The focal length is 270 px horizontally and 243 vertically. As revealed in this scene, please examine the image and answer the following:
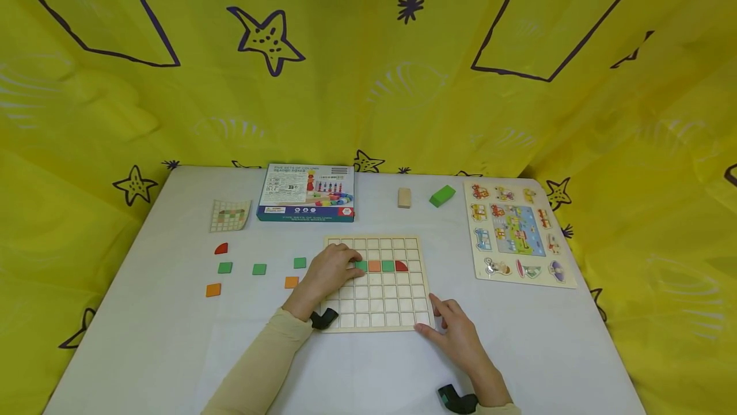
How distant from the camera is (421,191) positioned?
0.705m

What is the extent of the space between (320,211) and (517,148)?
19.08 inches

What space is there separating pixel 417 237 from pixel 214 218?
47.5cm

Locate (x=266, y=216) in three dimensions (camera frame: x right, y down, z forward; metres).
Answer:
(-0.223, 0.023, 0.624)

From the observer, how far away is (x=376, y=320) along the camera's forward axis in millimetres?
528

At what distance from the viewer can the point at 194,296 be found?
21.00 inches

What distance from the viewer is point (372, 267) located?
58.8 cm

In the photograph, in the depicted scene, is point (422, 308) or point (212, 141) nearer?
point (422, 308)

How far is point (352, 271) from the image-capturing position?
554 mm

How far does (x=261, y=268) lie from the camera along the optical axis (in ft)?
1.884

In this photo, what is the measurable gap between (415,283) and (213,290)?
41.1 cm

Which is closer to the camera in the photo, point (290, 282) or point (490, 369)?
point (490, 369)

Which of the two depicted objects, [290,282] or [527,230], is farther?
[527,230]

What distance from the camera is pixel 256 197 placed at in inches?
26.30

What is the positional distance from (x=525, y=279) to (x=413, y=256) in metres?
0.243

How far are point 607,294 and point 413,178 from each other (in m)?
0.493

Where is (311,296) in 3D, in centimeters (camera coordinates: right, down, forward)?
(-8.9, 16.6, 46.1)

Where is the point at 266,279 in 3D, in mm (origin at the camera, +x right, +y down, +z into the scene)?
(-202, 165, 562)

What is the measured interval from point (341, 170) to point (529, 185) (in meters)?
0.513

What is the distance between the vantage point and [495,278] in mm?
584

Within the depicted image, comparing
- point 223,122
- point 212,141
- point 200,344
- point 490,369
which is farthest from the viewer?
point 212,141

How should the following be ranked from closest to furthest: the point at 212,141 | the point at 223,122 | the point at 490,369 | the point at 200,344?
1. the point at 490,369
2. the point at 200,344
3. the point at 223,122
4. the point at 212,141

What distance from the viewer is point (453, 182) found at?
28.67 inches
